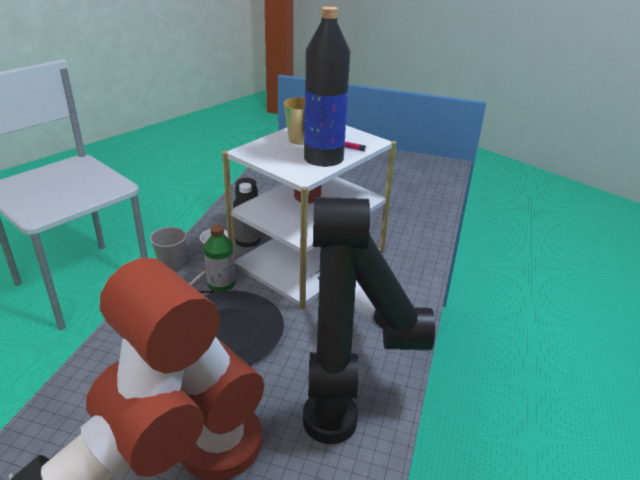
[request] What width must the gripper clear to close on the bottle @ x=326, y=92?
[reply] 0.08 metres
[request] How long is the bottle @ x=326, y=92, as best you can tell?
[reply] 0.31 metres
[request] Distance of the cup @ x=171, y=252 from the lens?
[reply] 1.36 metres
